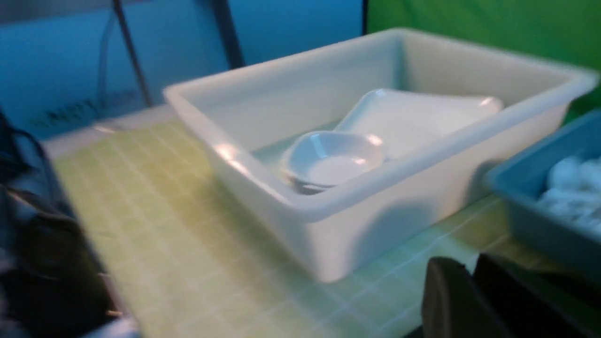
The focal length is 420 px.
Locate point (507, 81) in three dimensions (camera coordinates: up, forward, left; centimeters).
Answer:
(13.6, 61.3, -28.5)

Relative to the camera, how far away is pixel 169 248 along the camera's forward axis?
53.5 centimetres

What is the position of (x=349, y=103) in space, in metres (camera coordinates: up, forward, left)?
(0.131, 0.752, -0.072)

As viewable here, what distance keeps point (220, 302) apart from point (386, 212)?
196 mm

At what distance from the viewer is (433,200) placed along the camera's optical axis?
1.557 ft

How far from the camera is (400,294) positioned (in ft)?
1.416

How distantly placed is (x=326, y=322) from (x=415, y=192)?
162 mm

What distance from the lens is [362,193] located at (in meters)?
0.393

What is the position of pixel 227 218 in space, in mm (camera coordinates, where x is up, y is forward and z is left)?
(-56, 566, 108)

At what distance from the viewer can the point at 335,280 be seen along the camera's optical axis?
456 millimetres

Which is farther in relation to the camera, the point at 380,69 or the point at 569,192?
the point at 380,69

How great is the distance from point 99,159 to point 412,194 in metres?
0.586

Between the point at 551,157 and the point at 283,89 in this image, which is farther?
the point at 283,89

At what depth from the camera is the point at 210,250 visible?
51.6 cm

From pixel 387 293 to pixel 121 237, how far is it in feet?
1.171

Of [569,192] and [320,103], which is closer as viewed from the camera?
[569,192]

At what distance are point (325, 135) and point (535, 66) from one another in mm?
295

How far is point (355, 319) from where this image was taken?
1.357ft

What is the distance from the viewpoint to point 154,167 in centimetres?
71.8

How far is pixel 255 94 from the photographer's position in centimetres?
65.5

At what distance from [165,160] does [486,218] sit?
513 mm
